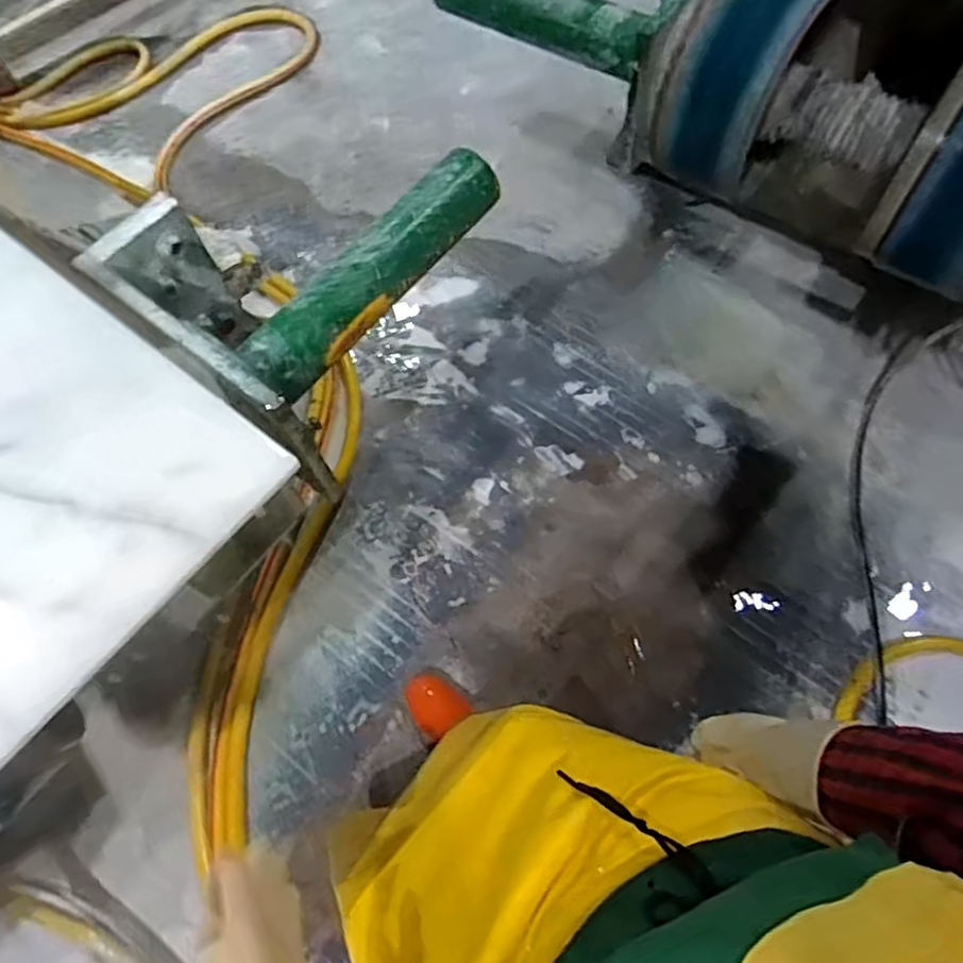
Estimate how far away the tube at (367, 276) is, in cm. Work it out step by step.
Opposite edges: (261, 380), (485, 161)
True size ≈ 37.3 cm
Size in pixels = √((485 − 261)² + (380 − 161)²) = 313 px
Focal length ≈ 700 px
Distance = focal length × true size / size in pixels = 700 × 37.3 / 313 = 83.4 cm
